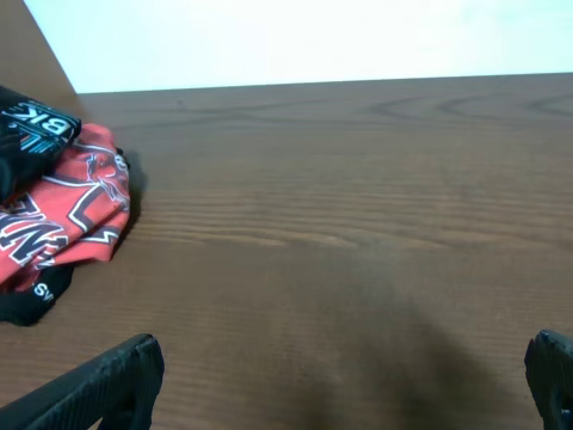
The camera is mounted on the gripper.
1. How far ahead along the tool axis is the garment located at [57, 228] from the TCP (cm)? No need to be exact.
20
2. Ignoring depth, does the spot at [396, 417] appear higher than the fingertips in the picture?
no
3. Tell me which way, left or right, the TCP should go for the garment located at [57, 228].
left
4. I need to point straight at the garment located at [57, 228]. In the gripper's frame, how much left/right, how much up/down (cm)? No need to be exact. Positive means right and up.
-23, -7
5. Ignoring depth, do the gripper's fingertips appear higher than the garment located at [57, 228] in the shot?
no
